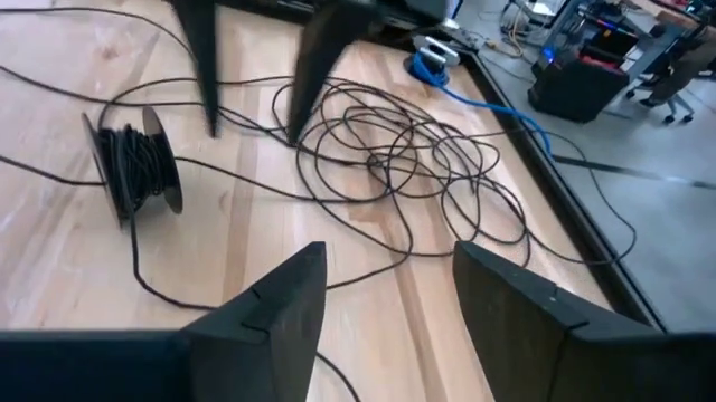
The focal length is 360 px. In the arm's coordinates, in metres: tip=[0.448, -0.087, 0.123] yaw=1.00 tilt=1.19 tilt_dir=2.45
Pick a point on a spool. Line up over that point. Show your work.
Spool: at (175, 194)
Where the gripper would land: (306, 395)
Offset right in the image ≈ -0.098 m
Offset up in the image ≈ 0.093 m
Image right, in the arm's axes = (cos(yaw), sin(yaw)) = (cos(1.00), sin(1.00)) = (0.540, 0.841)
Image up, in the arm's axes = (-sin(yaw), cos(yaw)) = (-0.841, 0.540)
Move = offset right * image right + offset up * image up = -0.098 * (0.540, 0.841) + 0.093 * (-0.841, 0.540) = (-0.131, -0.032) m
New position = tip + move = (0.448, -0.087) + (-0.131, -0.032) = (0.317, -0.119) m
Distance to move = sqrt((-0.131)^2 + (-0.032)^2) = 0.135 m
Lined up to begin with (within 0.02 m)? 0.135 >= 0.02, so no
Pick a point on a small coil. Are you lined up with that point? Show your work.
Small coil: at (132, 154)
Where the gripper would land: (306, 395)
Offset right in the image ≈ -0.120 m
Offset up in the image ≈ 0.093 m
Image right, in the arm's axes = (cos(yaw), sin(yaw)) = (cos(1.00), sin(1.00)) = (0.540, 0.841)
Image up, in the arm's axes = (-sin(yaw), cos(yaw)) = (-0.841, 0.540)
Move = offset right * image right + offset up * image up = -0.120 * (0.540, 0.841) + 0.093 * (-0.841, 0.540) = (-0.143, -0.051) m
New position = tip + move = (0.448, -0.087) + (-0.143, -0.051) = (0.305, -0.138) m
Distance to move = sqrt((-0.143)^2 + (-0.051)^2) = 0.152 m
Lined up (within 0.02 m)? 0.152 >= 0.02, so no
